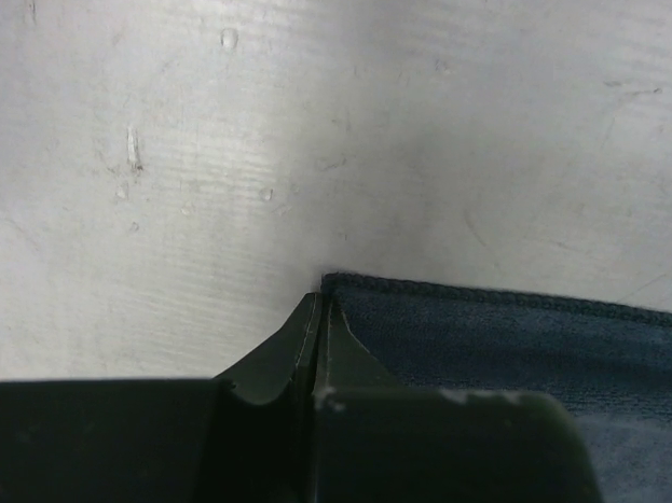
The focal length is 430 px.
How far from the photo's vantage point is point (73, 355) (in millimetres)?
172

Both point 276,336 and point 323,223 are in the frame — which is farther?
point 323,223

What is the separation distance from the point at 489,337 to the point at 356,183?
75 millimetres

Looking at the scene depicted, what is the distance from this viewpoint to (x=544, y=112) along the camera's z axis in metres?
0.12

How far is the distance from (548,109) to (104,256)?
0.15m

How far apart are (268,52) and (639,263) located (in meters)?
0.13

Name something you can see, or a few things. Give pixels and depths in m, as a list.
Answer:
- towel (512, 340): 0.153 m

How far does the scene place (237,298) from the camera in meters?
0.15

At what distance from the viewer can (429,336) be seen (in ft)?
0.50

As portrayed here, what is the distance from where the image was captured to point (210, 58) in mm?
113

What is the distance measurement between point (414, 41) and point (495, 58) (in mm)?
22

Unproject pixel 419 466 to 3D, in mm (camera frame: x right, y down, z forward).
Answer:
(6, 15, 29)

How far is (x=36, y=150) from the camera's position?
0.13 meters

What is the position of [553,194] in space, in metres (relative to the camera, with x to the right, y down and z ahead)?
(0.066, -0.017, 0.127)

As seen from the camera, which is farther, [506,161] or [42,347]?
[42,347]

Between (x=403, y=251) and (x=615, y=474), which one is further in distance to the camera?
(x=615, y=474)

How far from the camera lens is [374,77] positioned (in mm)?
114

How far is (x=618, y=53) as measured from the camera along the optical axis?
0.11m
